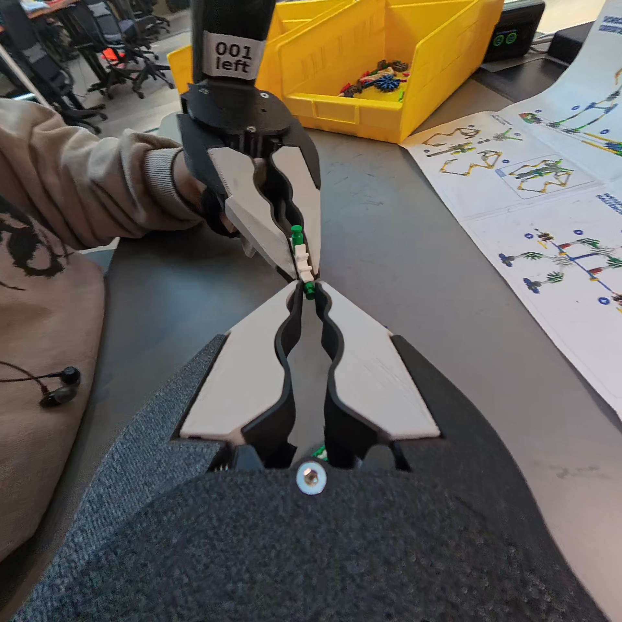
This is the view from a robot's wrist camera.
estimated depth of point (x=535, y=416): 164 millimetres
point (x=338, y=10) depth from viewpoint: 450 millimetres
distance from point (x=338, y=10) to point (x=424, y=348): 604 millimetres
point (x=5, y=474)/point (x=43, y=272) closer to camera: point (x=5, y=474)
